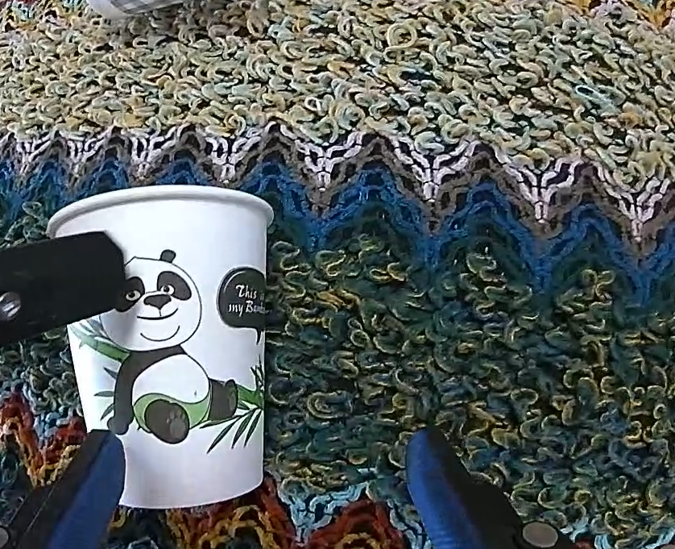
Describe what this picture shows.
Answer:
A white paper cup with a cartoon panda and bamboo on it stands on a colourful knitted cloth, with blue-tipped gripper fingers at the bottom and a dark object partly in front of the cup.
Can you measure the spot at (94, 373) to the spot at (540, 139) in cm?
Answer:
17.4 cm
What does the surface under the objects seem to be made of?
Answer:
Looped, knitted yarn
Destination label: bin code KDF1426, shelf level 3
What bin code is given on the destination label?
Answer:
KDF1426
From the spot at (532, 355), how far is the spot at (214, 60) in cm?
Answer:
18.3 cm
The spot at (540, 139) vs the spot at (586, 476), which is nearer the lens?
Answer:
the spot at (586, 476)
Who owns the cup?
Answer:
Can't tell from the photo
